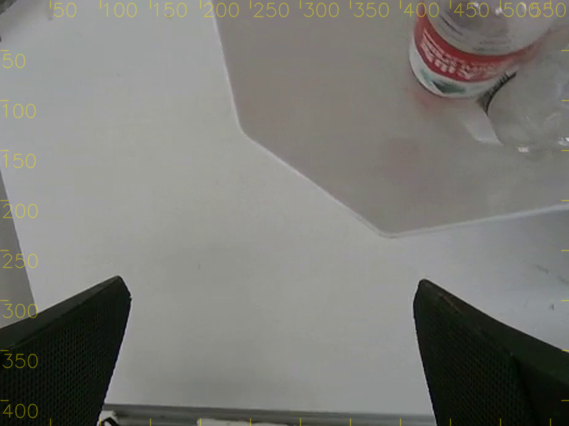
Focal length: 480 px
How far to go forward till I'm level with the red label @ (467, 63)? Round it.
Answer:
14 centimeters
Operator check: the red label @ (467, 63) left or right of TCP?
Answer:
Right
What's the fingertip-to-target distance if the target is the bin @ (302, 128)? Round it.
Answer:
12 centimeters
